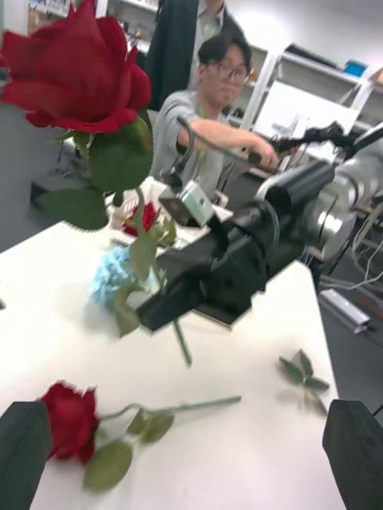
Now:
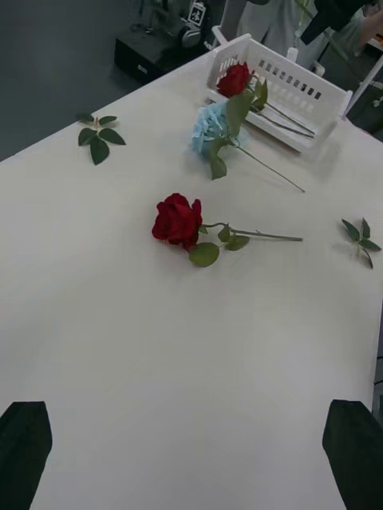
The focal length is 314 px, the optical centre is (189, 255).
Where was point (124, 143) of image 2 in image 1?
[3, 306]
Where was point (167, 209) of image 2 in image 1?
[45, 414]
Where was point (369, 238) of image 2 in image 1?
[314, 374]
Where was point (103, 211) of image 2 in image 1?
out of view
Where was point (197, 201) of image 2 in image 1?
[89, 393]
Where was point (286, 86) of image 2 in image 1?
hidden
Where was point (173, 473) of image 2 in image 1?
out of view
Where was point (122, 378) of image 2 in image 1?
out of view
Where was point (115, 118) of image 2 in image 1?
out of view
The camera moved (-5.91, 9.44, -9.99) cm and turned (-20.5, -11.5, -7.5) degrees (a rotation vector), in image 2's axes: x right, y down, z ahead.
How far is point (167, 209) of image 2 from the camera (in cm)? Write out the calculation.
Same point in image 1: (45, 414)
Lens distortion: small
With the camera's turn undone = (45, 414) rotated by (20.5, 11.5, 7.5) degrees = (116, 271)
Disparity in y = 271 - 209 = 62 px
Pixels from centre = 271 - 255 = 16 px
Depth = (focal length * move down - pixels from centre * move ahead) / disparity = (314 * 9.44 - 16 * (-9.99)) / 62 = (2964.16 - (-159.84)) / 62 = 3124 / 62 = 50.4 cm
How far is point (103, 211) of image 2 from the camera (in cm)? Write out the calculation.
Same point in image 1: out of view, so can't triangulate
Estimated depth: about 54.0 cm
